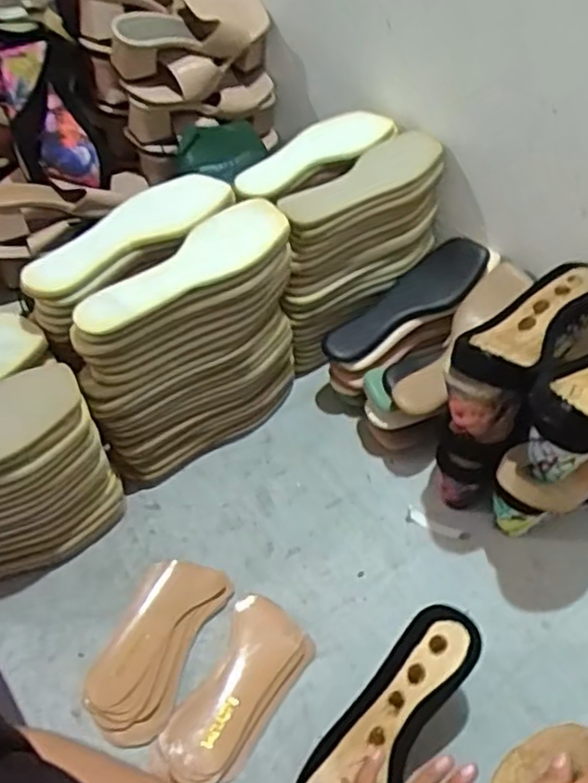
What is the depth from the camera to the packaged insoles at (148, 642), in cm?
65.1
